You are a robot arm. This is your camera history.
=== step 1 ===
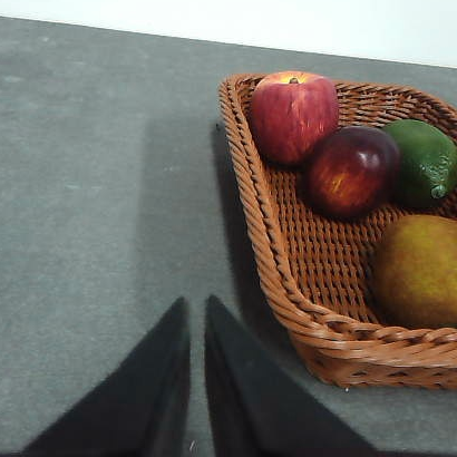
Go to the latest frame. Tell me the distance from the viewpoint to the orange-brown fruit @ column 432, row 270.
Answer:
253 millimetres
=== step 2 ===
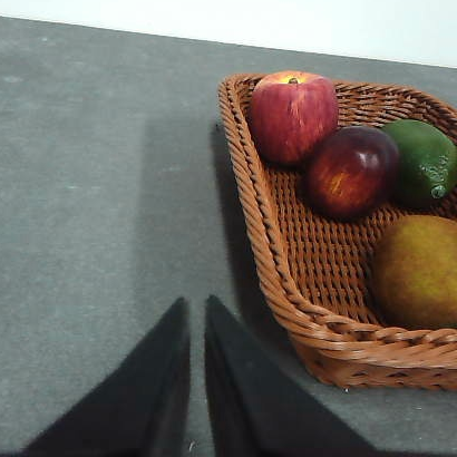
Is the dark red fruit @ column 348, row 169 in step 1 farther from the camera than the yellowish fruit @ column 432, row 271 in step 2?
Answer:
yes
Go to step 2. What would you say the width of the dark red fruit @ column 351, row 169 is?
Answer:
56 millimetres
